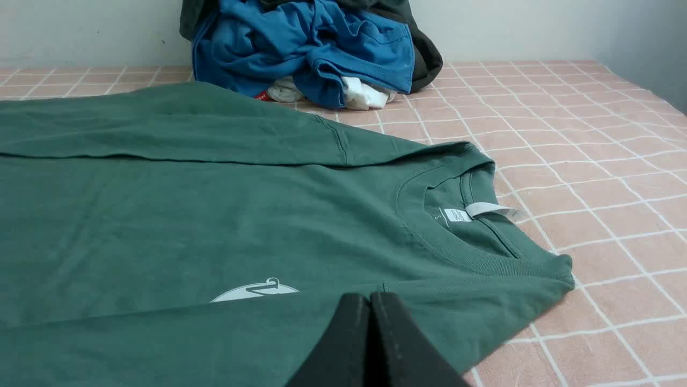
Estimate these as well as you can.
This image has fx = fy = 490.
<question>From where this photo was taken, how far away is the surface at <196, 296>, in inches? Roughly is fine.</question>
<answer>12 in.</answer>
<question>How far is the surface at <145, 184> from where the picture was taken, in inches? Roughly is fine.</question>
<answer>Maybe 16 in.</answer>
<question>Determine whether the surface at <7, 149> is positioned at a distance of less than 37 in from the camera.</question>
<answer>Yes</answer>
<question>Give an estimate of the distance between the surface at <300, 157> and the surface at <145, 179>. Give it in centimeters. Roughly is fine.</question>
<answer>They're about 13 cm apart.</answer>
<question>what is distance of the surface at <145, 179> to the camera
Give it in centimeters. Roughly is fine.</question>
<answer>Approximately 41 cm.</answer>
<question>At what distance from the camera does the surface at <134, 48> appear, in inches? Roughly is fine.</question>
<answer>I'd estimate 27 in.</answer>
